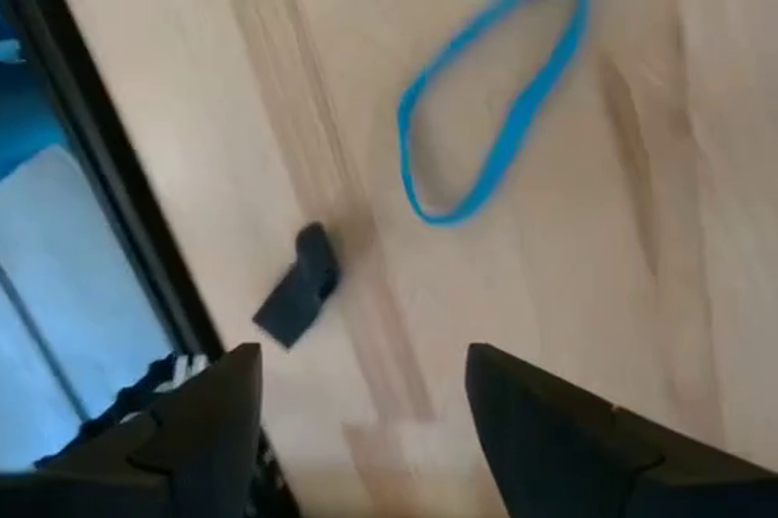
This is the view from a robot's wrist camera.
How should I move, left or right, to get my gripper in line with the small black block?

My answer: left.

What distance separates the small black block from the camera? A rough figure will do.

8 inches or so.

